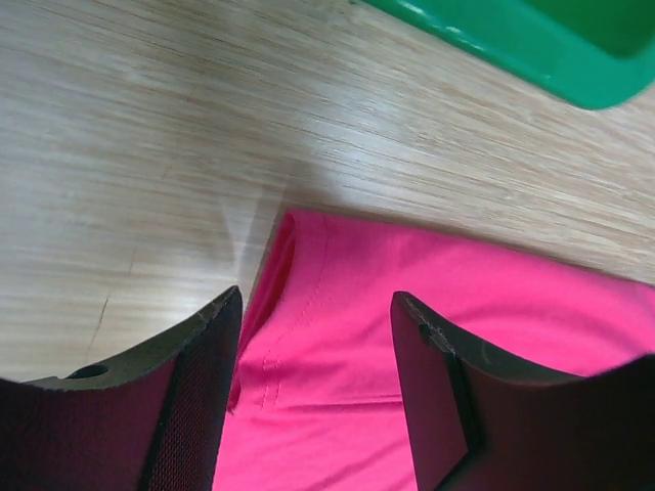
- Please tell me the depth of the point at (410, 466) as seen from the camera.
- 31.4 cm
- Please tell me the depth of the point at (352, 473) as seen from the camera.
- 28.8 cm
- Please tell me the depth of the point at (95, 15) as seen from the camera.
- 10.4 cm
